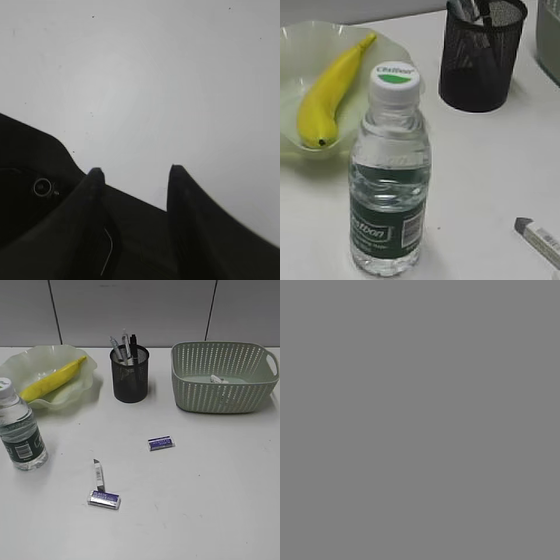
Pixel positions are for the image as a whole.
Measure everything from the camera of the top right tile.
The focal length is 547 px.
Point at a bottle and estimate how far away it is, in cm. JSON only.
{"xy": [386, 181], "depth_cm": 36.5}
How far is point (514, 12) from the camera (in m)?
0.567
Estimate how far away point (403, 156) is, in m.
0.356
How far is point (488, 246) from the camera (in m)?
0.463
